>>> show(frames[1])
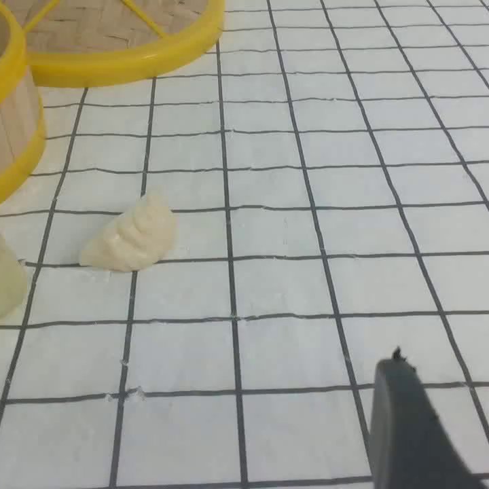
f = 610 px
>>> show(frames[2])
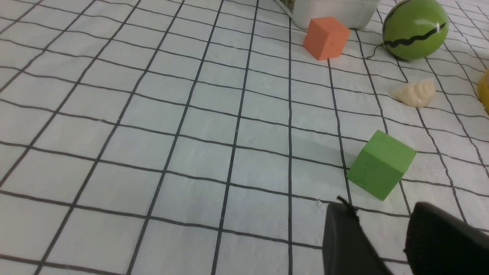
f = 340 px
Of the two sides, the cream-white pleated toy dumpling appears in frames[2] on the right.
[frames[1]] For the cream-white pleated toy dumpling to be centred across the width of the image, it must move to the right.
